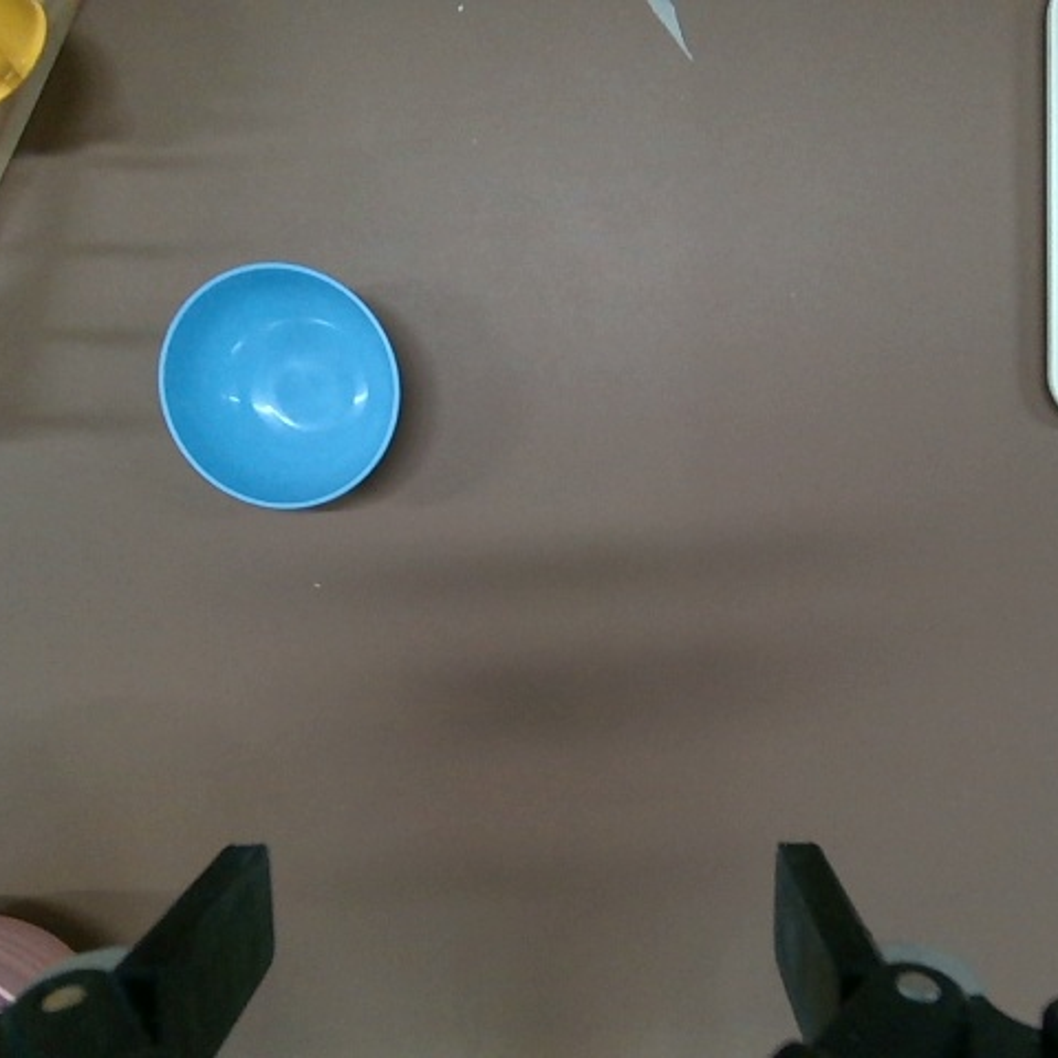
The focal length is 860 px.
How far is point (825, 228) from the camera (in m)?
0.503
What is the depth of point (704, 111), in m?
0.492
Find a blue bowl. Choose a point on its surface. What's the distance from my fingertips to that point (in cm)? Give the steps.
Where the fingertips would meet: pixel (526, 861), depth ≈ 16.4 cm
Blue bowl: pixel (281, 386), depth ≈ 51.2 cm
Ahead = object depth - fingertip depth = 51.2 - 16.4 = 34.8 cm
Right of the fingertips ≈ -17.0 cm
Down from the fingertips ≈ -15.4 cm
Distance = √(ahead² + right² + down²) = √(34.8² + (-17.0)² + (-15.4)²) = 41.7 cm
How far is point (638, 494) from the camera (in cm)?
53.3
